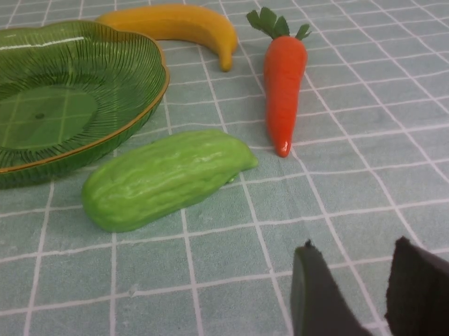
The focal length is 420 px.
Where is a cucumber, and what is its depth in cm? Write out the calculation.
Location: (156, 180)
Endpoints: (85, 210), (243, 143)
Apparent size = sqrt((243 - 85)**2 + (210 - 143)**2) = 172 px
Physical size ~ 11.7 cm
Depth = focal length * physical size / apparent size = 420 * 11.7 / 172 = 28.6 cm
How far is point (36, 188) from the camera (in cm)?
32.5
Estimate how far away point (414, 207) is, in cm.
28.7
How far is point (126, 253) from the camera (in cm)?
27.3
